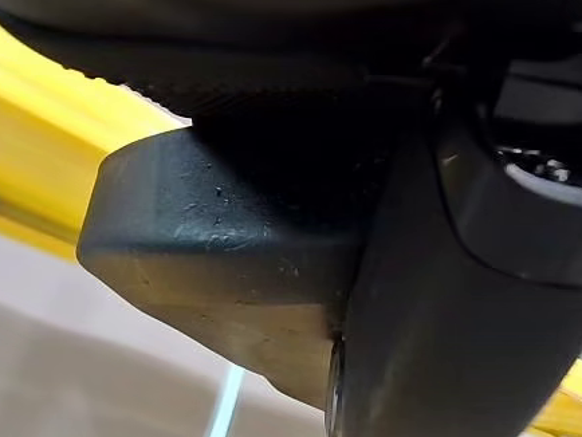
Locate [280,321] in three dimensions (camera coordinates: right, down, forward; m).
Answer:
(-0.002, 0.024, 0.096)

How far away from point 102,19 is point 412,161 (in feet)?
0.163

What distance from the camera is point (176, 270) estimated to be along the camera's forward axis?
0.282 feet

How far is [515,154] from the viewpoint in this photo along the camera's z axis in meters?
0.058

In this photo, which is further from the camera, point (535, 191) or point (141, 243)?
point (141, 243)

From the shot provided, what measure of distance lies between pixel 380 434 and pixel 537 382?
1.43 inches

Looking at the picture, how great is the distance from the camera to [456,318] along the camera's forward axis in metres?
0.067

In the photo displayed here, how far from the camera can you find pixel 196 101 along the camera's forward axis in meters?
0.076

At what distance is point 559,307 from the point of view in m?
0.061

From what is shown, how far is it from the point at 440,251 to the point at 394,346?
0.023m

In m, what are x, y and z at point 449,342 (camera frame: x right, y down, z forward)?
(0.028, 0.022, 0.070)

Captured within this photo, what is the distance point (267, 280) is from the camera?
83 mm

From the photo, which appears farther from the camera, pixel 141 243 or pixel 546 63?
pixel 141 243

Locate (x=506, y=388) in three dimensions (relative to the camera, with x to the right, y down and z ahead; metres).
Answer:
(0.039, 0.031, 0.072)

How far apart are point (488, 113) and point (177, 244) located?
0.200ft

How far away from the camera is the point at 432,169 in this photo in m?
0.061

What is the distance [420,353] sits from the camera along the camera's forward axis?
0.240ft

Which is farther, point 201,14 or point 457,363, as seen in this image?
point 457,363

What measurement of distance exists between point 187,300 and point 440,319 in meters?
0.056

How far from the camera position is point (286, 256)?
7.8 centimetres
